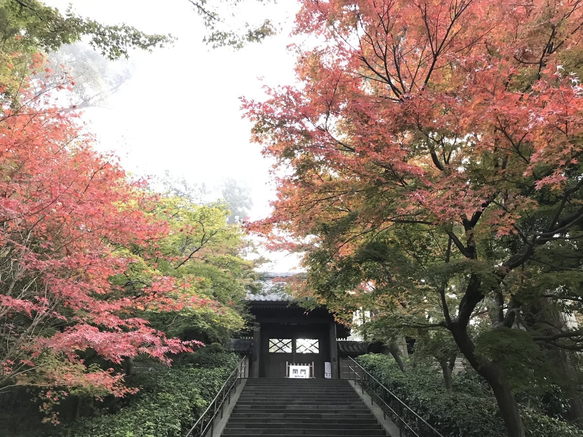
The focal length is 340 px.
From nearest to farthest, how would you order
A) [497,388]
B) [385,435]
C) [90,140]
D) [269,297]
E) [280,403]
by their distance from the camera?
[497,388] < [90,140] < [385,435] < [280,403] < [269,297]

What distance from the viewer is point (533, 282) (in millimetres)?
4738

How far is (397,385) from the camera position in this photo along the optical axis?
9.24m

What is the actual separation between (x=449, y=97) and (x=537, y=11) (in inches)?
53.2

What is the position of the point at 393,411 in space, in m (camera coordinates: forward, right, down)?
(8.36, 2.48, 4.70)

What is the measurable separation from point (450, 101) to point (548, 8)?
4.62ft

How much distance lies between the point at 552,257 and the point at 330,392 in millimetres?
8866

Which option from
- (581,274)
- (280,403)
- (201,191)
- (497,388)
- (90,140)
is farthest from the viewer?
(201,191)

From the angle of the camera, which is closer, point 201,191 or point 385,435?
point 385,435

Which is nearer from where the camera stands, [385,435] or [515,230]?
[515,230]

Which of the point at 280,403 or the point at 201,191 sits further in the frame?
the point at 201,191

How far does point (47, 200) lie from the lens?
14.8ft

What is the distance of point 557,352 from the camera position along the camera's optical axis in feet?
22.6

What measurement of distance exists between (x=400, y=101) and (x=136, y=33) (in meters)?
4.49

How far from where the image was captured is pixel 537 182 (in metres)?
3.40

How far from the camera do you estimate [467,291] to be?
17.7 feet

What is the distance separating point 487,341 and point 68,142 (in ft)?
23.9

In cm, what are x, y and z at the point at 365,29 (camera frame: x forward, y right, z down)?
(507, 110, -279)

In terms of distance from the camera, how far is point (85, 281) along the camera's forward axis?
17.5 feet

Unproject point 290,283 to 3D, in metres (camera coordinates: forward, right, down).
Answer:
(10.73, -0.04, 2.04)

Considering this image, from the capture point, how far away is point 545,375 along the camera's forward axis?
4.44 metres

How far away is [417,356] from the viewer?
271 inches

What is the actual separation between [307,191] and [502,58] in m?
3.19
